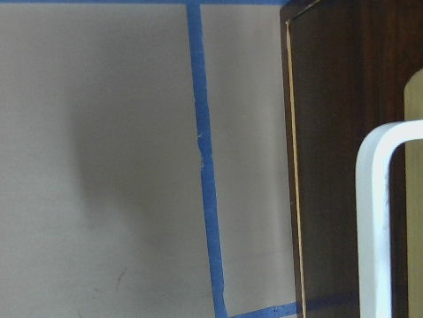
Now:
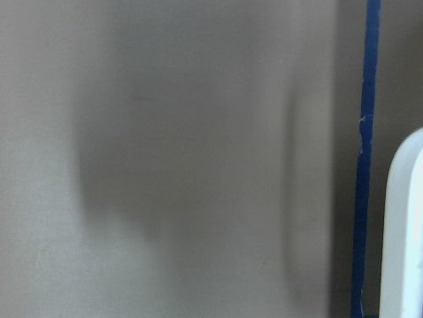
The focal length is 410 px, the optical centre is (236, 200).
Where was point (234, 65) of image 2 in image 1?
[62, 98]
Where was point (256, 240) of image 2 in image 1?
[108, 258]
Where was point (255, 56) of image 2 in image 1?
[82, 88]
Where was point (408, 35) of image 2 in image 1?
[233, 55]
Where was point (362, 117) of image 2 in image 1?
[199, 134]
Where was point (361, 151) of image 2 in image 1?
[203, 165]
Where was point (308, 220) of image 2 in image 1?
[159, 234]
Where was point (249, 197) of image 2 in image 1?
[96, 218]
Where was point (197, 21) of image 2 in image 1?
[19, 61]
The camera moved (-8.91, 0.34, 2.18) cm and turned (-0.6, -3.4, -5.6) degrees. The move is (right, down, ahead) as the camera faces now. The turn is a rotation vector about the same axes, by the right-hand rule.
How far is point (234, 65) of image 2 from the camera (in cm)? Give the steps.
Same point in image 1: (62, 98)
Lens distortion: small
Corrected for the turn = (62, 98) rotated by (0.6, 3.4, 5.6) degrees = (100, 81)
Parallax in x = 100 - 234 = -134 px
Pixels from centre = 100 - 236 = -136 px
Depth = (focal length * move right - pixels from centre * move ahead) / parallax = (410 * (-8.91) - (-136) * 2.18) / (-134) = (-3653.1 - (-296.48)) / (-134) = -3356.62 / (-134) = 25.0 cm
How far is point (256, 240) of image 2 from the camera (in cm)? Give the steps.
Same point in image 1: (108, 258)
Lens distortion: small
Corrected for the turn = (108, 258) rotated by (0.6, 3.4, 5.6) degrees = (130, 241)
Parallax in x = 130 - 256 = -126 px
Pixels from centre = 130 - 236 = -106 px
Depth = (focal length * move right - pixels from centre * move ahead) / parallax = (410 * (-8.91) - (-106) * 2.18) / (-126) = (-3653.1 - (-231.08)) / (-126) = -3422.02 / (-126) = 27.2 cm
